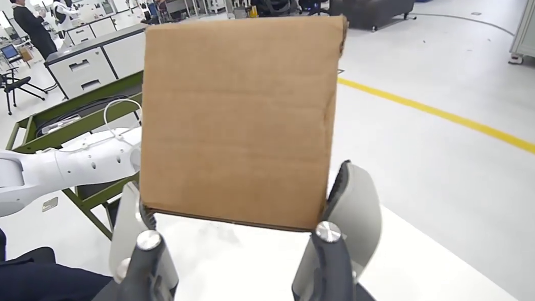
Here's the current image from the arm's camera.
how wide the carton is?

I'd say 76 millimetres.

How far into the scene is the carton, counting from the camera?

Its depth is about 91 millimetres.

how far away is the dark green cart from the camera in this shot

Around 905 millimetres.

